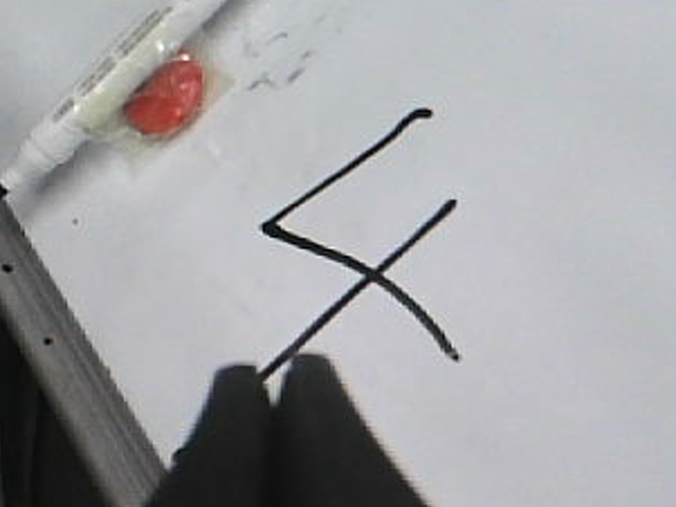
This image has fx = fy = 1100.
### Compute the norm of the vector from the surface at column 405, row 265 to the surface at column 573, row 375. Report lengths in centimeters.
Roughly 5.3 cm in a straight line.

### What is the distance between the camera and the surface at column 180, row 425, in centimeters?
31.8 cm, roughly.

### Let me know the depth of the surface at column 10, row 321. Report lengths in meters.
Roughly 0.349 m from the viewpoint.

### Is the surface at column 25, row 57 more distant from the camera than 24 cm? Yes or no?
yes

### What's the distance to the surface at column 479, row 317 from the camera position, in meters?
I'd say 0.286 m.

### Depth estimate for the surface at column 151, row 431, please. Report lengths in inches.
12.7 in.

